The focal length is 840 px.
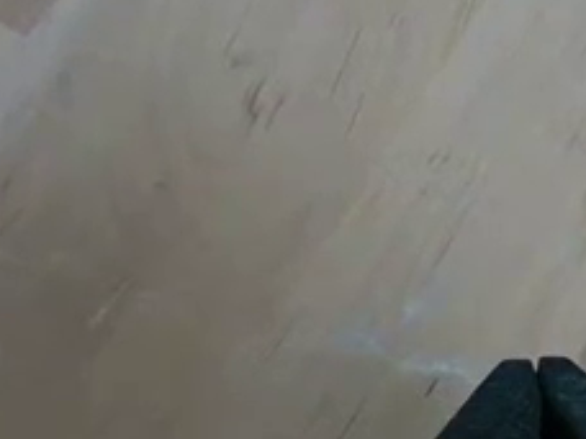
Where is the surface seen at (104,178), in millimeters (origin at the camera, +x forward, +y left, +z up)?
(109, 23, 5)

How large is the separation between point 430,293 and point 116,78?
51mm

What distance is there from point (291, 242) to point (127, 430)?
32mm

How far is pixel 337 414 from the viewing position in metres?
0.115

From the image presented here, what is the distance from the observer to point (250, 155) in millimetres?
114

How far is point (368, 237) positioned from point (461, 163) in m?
0.019

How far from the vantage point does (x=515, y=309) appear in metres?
0.124

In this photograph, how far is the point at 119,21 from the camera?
11.1 cm

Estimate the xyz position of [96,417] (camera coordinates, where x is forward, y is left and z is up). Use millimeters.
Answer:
(107, 24, -25)

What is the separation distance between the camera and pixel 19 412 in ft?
0.344

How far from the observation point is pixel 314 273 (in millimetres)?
116

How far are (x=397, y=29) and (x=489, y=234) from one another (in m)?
0.033

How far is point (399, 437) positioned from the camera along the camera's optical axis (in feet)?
0.386

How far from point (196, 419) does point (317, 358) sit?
0.058ft

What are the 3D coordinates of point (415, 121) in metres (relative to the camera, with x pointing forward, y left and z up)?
(0.121, -0.018, 0.014)

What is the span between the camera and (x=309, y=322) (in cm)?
11.5

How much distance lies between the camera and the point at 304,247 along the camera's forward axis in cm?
11.5
